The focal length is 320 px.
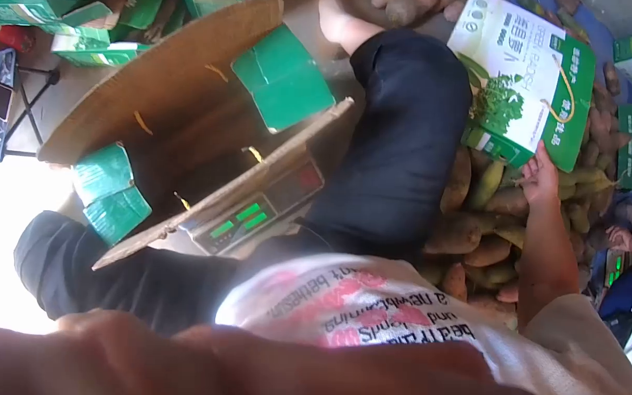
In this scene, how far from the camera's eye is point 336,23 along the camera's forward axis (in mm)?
617

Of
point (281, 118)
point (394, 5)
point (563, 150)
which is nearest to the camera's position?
point (281, 118)

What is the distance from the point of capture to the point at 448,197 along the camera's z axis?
767mm

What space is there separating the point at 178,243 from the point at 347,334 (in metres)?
0.617

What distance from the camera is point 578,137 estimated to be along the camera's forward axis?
47.5cm

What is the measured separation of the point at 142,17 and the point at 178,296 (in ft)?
1.622

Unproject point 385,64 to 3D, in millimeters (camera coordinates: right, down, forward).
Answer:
(103, -191, 430)

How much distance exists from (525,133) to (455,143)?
23.2 centimetres

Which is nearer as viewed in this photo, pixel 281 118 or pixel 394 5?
pixel 281 118

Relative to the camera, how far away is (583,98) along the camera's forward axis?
476 mm

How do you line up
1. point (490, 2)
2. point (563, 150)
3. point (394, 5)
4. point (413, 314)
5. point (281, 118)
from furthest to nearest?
point (394, 5) > point (490, 2) > point (563, 150) > point (281, 118) > point (413, 314)

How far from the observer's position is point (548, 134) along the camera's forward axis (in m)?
0.493

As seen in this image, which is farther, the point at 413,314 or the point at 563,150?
the point at 563,150

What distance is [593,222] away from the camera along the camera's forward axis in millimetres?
923

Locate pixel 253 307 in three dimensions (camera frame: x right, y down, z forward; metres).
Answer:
(-0.064, 0.115, 0.316)

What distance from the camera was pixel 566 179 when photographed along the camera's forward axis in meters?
0.704

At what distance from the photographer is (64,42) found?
51.2 cm

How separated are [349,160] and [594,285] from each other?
51.29 inches

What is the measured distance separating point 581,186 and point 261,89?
0.967m

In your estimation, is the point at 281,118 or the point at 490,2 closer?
the point at 281,118

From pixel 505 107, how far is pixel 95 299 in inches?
29.02

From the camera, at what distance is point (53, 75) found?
1.997ft

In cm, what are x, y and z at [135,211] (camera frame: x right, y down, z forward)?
(-23.2, 2.4, 36.6)
